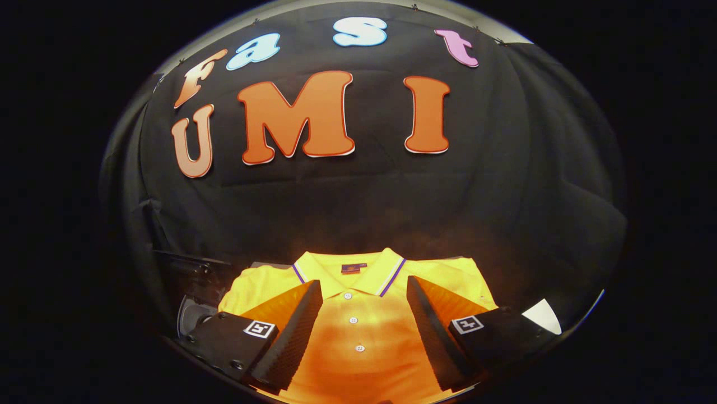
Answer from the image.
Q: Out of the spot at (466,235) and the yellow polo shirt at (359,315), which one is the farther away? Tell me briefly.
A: The spot at (466,235), by depth.
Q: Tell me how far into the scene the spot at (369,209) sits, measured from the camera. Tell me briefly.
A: That's 69.5 cm.
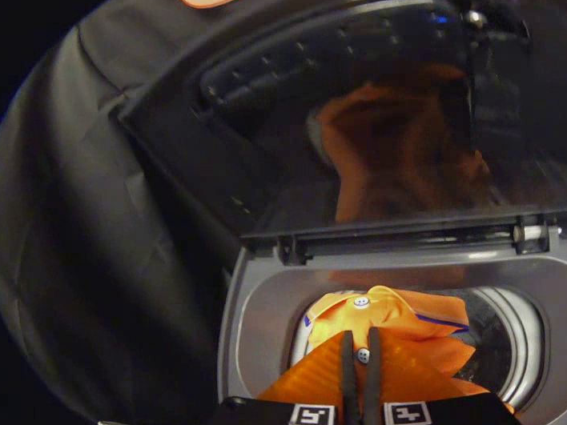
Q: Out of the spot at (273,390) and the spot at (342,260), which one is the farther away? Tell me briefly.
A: The spot at (342,260), by depth.
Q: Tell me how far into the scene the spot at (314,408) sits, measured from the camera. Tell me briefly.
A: That's 6.2 cm.
